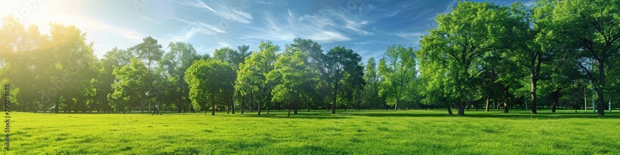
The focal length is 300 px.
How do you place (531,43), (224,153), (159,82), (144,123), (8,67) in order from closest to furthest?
(224,153) < (144,123) < (531,43) < (8,67) < (159,82)

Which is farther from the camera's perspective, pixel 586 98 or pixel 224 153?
pixel 586 98

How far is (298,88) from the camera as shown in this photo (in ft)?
120

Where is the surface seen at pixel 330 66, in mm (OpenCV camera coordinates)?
(3543, -1908, 53188)

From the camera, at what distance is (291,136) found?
12922 millimetres

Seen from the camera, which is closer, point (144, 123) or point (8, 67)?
point (144, 123)

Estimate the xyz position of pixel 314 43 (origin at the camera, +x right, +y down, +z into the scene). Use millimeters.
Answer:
(810, -5993, 52688)

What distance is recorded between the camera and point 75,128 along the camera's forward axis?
53.2ft

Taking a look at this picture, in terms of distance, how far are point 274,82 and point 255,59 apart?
6.19 meters

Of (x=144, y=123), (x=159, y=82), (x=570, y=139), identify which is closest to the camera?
(x=570, y=139)

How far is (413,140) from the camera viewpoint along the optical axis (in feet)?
37.1

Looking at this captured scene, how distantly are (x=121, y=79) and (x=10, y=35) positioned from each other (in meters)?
18.0

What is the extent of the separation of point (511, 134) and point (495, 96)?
30.6m

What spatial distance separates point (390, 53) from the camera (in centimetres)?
7000

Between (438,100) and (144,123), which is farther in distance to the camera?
(438,100)

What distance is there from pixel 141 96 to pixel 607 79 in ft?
222

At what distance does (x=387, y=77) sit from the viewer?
2891 inches

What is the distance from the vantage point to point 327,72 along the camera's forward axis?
52906 mm

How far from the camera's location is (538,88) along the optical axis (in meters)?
51.8

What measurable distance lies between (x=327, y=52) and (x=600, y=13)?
115 ft

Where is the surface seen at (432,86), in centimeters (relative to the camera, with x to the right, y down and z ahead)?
(1481, 109, 3659)

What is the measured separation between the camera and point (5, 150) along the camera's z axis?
919cm

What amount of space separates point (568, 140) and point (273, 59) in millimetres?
37528
